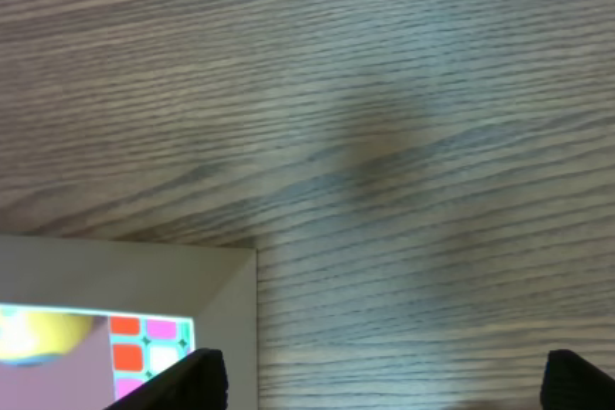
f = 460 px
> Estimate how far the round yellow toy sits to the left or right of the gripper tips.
left by 179mm
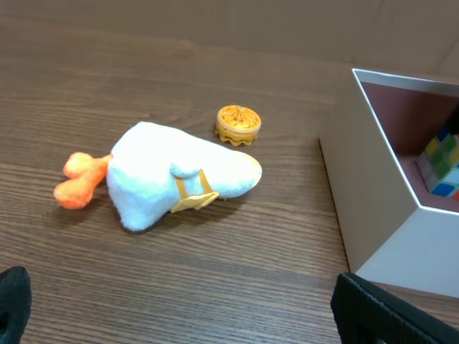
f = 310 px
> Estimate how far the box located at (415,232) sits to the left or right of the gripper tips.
right by 148mm
